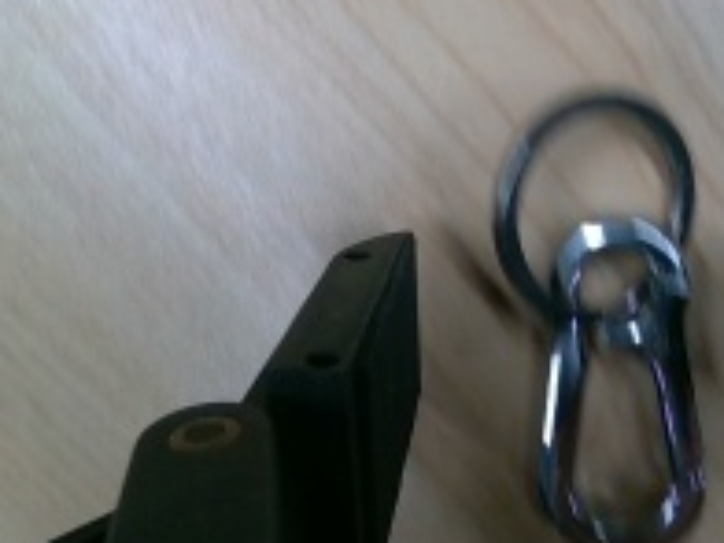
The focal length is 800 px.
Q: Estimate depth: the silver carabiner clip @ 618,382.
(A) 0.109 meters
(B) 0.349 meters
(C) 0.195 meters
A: (A) 0.109 meters
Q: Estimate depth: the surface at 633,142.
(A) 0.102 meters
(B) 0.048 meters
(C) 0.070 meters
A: (A) 0.102 meters
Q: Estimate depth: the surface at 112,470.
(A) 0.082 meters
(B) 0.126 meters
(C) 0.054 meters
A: (B) 0.126 meters
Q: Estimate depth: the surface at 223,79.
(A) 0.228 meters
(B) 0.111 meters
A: (B) 0.111 meters
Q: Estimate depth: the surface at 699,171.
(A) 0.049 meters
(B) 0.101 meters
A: (B) 0.101 meters
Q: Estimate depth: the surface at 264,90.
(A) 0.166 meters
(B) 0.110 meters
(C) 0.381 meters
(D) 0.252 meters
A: (B) 0.110 meters
